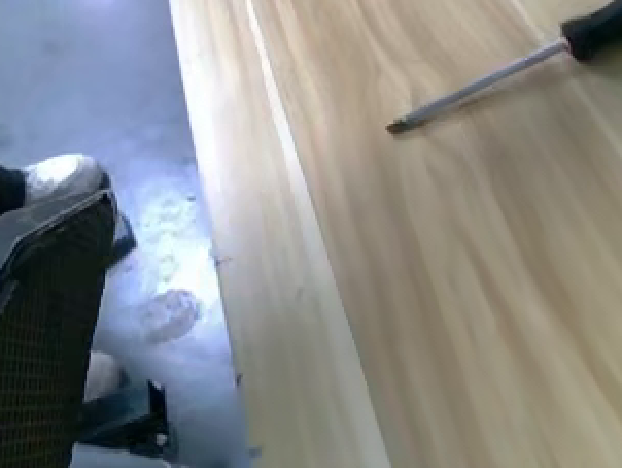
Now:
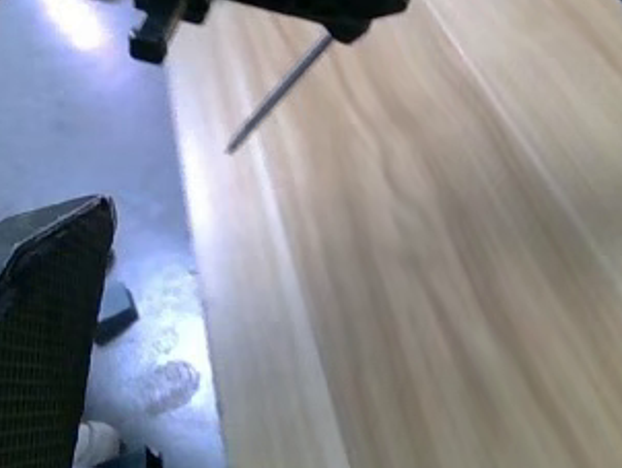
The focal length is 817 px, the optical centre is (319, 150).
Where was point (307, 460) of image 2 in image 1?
[338, 442]
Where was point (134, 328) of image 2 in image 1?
[132, 256]
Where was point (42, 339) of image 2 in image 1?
on the gripper
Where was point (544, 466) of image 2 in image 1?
[608, 458]
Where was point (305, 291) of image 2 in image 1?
[331, 249]
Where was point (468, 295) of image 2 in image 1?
[516, 258]
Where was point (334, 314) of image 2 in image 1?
[364, 276]
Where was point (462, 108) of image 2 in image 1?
[502, 43]
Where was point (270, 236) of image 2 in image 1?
[290, 185]
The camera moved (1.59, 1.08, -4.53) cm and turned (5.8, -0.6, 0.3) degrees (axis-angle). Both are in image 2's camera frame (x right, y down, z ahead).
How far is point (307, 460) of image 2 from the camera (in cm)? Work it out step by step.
Same point in image 1: (338, 442)
Lens distortion: small
Corrected for the turn = (338, 442) rotated by (-5.8, 0.6, -0.3) degrees = (349, 539)
Shift in y = 539 - 460 = 79 px
Pixels from centre = 539 - 150 = 389 px
Depth = (focal length * move down - pixels from centre * move ahead) / shift = (817 * 1.08 - 389 * (-4.53)) / 79 = (882.36 - (-1762.17)) / 79 = 2644.53 / 79 = 33.5 cm
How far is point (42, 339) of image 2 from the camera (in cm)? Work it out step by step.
Same point in image 1: it moves with the camera, so can't triangulate
Depth by eye: about 7.8 cm
